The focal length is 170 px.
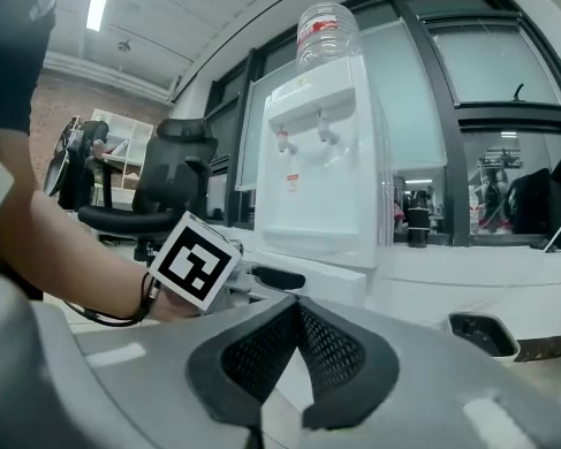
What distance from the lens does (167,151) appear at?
3.360ft

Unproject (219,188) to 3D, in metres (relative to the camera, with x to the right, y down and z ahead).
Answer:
(-0.720, -0.418, 1.975)

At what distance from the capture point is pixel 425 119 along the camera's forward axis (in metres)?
0.651

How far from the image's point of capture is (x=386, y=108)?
785 mm

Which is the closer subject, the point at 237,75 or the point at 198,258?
the point at 198,258

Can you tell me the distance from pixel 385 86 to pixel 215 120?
6.762 ft

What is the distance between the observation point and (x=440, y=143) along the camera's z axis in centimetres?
61.4

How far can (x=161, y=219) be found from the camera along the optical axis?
58.3 cm

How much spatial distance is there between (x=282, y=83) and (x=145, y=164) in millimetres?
1322

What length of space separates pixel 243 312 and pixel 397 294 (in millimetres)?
597

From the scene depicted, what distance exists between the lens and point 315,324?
3.25 inches

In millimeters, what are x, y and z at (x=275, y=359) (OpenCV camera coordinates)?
(-4, 72, 80)

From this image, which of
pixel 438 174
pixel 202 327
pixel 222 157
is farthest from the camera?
pixel 222 157

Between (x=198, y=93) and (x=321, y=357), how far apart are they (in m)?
3.000

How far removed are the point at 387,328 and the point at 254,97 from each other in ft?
6.810

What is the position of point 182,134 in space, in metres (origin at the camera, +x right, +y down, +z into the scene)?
(-0.698, -0.619, 1.058)

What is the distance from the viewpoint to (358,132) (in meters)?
0.265

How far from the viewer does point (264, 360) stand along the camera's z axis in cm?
7.3

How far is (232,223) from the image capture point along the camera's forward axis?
1613mm

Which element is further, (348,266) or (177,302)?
(348,266)

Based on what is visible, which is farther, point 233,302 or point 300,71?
point 300,71

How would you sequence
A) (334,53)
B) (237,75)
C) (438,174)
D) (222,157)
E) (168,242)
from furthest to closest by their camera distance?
(237,75) → (222,157) → (438,174) → (334,53) → (168,242)

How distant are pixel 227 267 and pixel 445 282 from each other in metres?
0.638
